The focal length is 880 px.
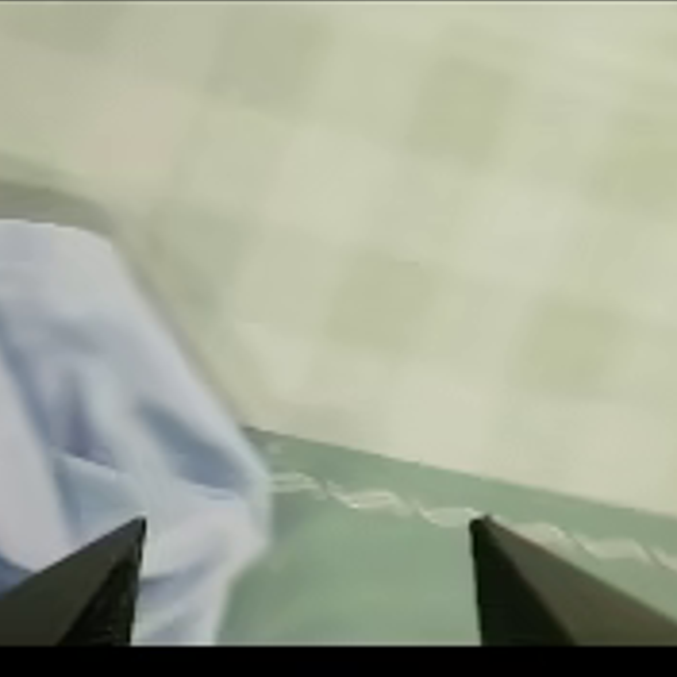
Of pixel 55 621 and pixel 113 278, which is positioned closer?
pixel 55 621

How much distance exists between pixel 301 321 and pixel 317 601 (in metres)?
0.118

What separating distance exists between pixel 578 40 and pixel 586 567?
214mm

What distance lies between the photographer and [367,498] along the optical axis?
36.0cm

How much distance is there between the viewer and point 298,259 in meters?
0.345

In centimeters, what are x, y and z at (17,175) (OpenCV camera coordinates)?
(-12.1, -6.2, 33.1)

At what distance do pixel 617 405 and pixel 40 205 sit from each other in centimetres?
24.3

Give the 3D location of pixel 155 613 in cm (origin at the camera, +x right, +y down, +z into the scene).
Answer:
(-7.5, 11.4, 35.7)

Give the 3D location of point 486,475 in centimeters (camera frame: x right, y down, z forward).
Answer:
(6.1, 5.6, 36.4)

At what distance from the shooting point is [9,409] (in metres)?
0.340

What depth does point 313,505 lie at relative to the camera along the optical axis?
358 mm

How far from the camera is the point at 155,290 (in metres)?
0.340

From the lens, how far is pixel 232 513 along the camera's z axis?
0.355 m

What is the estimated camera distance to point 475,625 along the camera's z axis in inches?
14.70

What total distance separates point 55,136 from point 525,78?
181 mm

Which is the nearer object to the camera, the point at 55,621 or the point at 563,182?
the point at 55,621

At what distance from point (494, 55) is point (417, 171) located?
0.053 meters

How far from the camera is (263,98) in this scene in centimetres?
33.8

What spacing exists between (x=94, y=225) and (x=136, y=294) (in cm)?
3.1

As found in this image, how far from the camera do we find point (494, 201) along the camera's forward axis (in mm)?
350

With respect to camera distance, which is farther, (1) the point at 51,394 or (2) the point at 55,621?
(1) the point at 51,394
